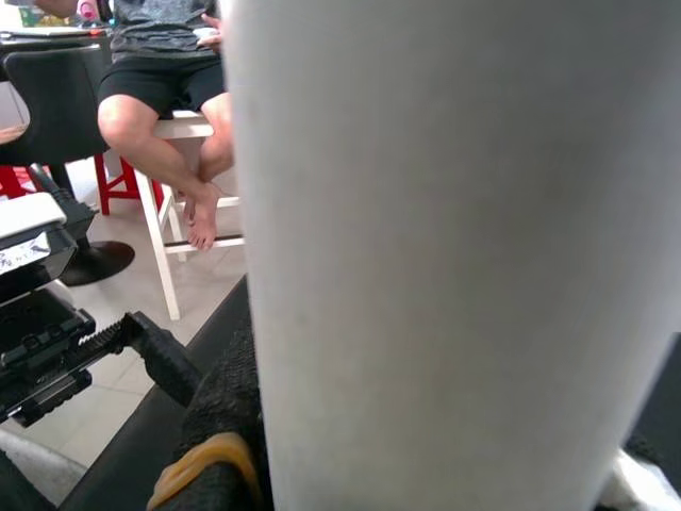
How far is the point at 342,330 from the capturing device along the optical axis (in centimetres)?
5.2

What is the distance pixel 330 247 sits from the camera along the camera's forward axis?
4.9 cm

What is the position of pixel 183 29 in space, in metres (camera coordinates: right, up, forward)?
(-0.453, 0.646, 1.240)

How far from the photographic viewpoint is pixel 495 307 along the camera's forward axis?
47 mm

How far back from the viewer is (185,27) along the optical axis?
1.241 meters

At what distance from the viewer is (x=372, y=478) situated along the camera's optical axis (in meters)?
0.060

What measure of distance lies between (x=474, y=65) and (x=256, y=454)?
5.9 cm

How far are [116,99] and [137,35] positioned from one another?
28.6 cm

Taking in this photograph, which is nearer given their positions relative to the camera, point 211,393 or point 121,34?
point 211,393

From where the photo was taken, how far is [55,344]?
0.192 m

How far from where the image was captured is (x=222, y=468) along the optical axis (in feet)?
0.197

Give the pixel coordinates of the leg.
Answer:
(458, 257)

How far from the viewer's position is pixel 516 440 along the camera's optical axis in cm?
5.4

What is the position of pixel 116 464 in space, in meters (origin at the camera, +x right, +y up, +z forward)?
(-0.117, -0.112, 0.224)

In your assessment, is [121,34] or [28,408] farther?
[121,34]

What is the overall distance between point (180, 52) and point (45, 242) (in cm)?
122.0

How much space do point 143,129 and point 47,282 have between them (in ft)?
3.267

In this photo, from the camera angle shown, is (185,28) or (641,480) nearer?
(641,480)
